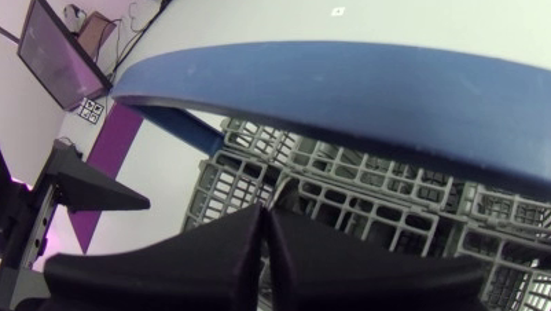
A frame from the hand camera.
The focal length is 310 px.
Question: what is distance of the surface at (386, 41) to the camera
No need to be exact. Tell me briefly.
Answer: Roughly 12 inches.

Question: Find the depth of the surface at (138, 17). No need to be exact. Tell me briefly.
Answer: It's roughly 40 inches from the lens.

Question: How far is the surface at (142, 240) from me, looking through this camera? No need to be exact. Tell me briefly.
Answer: 18 inches or so.

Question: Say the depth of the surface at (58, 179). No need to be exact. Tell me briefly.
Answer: Approximately 8 inches.

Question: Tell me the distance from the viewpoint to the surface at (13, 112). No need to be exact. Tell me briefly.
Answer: Around 66 inches.

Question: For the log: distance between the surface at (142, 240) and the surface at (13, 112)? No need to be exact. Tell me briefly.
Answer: Roughly 85 inches.

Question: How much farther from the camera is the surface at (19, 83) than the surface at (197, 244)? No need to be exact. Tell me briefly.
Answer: Around 65 inches, I think.

